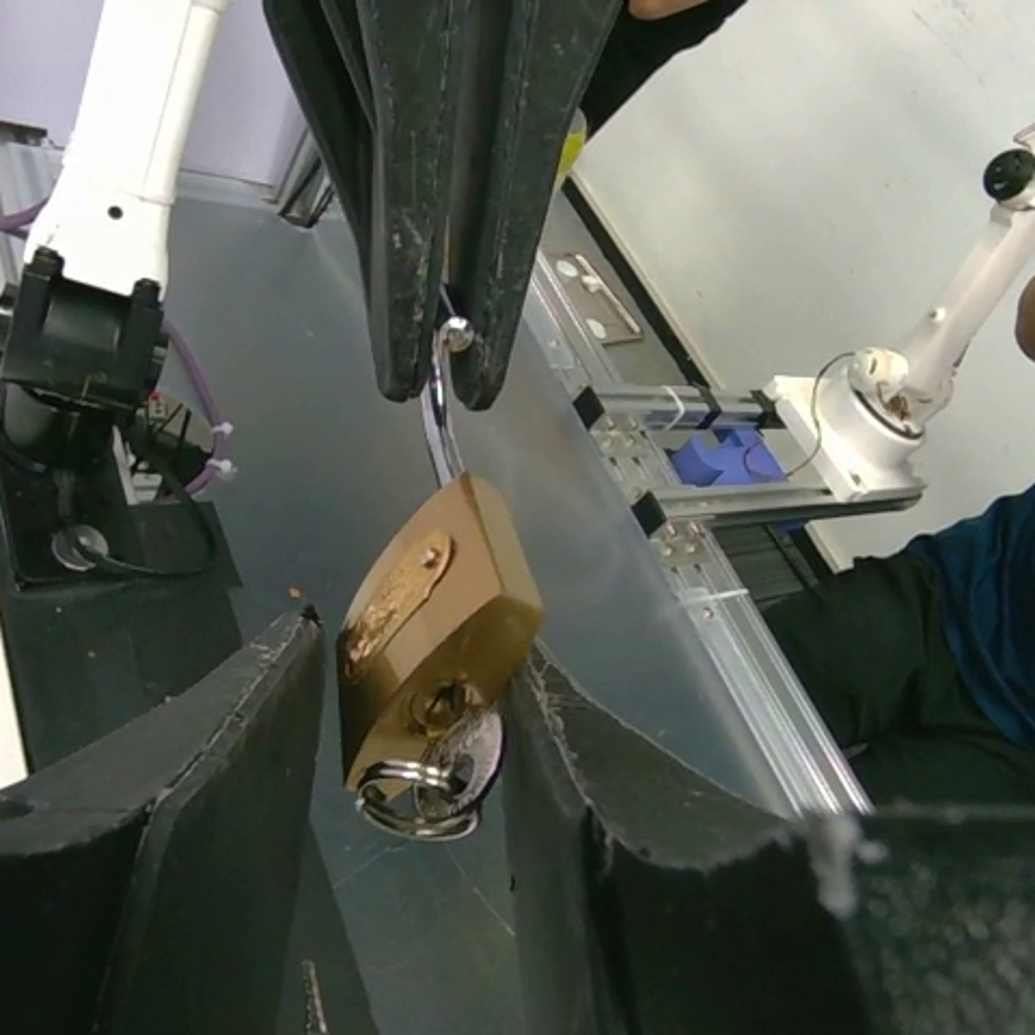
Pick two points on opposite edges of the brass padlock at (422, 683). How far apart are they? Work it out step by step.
Actual size ≈ 4.9 cm
Edges: (380, 822), (485, 483)
Size in pixels = sqrt((485 - 380)^2 + (822 - 483)^2) = 355 px
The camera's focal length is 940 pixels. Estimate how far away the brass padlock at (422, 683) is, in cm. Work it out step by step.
Depth = focal length * actual size / size in pixels = 940 * 4.9 / 355 = 13.0 cm
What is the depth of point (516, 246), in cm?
12.6
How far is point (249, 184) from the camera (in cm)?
81.9
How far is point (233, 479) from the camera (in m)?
0.619
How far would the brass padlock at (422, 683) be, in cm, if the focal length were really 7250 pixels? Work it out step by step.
Depth = focal length * actual size / size in pixels = 7250 * 4.9 / 355 = 100.1 cm
